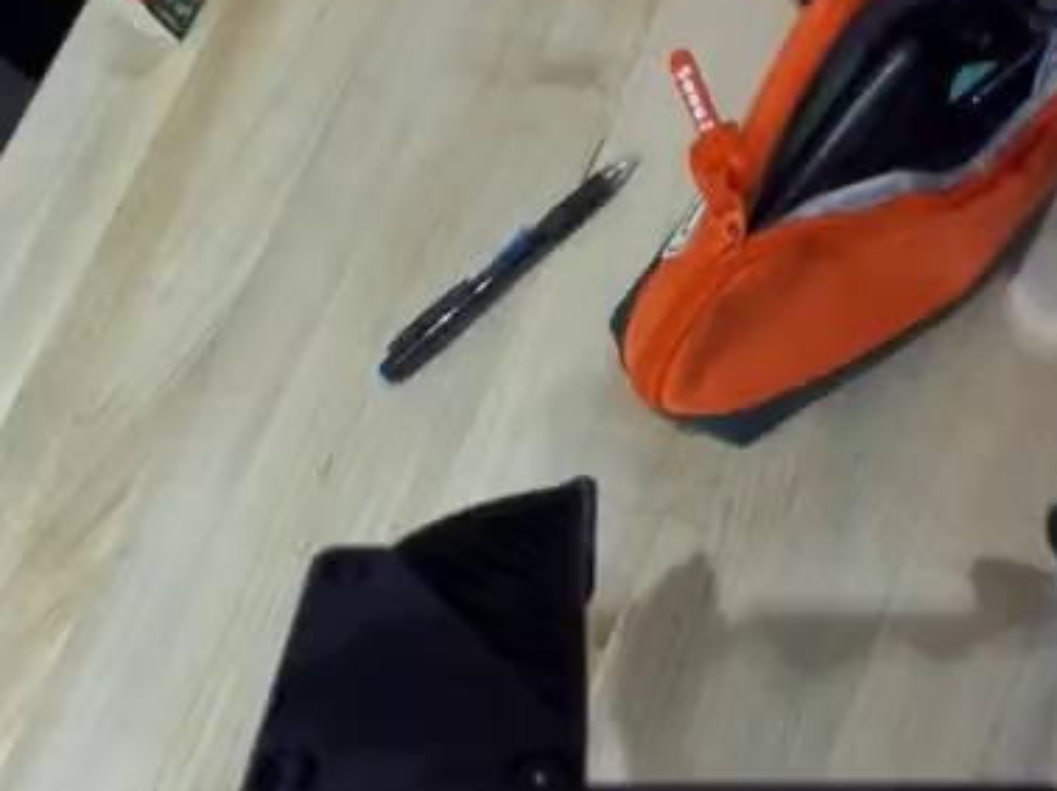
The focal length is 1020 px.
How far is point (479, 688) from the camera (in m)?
0.122
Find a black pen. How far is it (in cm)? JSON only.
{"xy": [446, 320], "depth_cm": 43.8}
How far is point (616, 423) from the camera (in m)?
0.416
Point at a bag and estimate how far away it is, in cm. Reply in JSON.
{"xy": [887, 171], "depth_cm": 32.8}
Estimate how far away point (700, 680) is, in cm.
38.1
